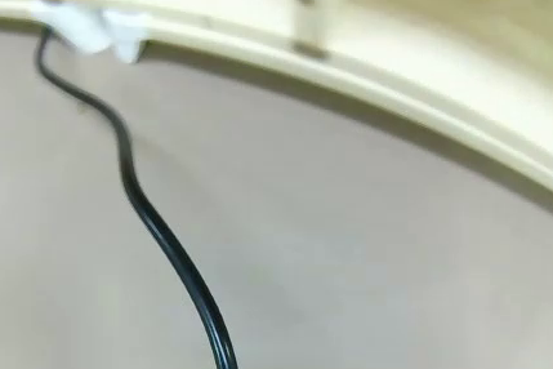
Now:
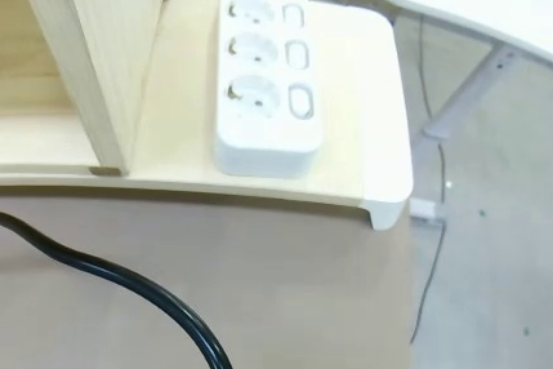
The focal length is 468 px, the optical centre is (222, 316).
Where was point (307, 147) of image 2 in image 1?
out of view
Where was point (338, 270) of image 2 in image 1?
out of view
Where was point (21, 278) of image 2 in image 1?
[436, 264]
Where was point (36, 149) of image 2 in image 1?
[544, 129]
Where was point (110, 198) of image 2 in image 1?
[551, 211]
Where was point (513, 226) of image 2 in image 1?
out of view
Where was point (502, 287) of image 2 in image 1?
out of view
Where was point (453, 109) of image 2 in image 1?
out of view
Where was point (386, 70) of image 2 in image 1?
out of view
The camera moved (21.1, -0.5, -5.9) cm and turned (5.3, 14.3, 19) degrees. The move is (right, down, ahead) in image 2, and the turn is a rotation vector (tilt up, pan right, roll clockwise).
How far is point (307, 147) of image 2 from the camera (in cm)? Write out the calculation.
Match in image 1: out of view, so can't triangulate
Depth by eye ≈ 28.1 cm
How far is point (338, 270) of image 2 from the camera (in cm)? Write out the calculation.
Match in image 1: out of view, so can't triangulate
Depth by eye ≈ 36.5 cm
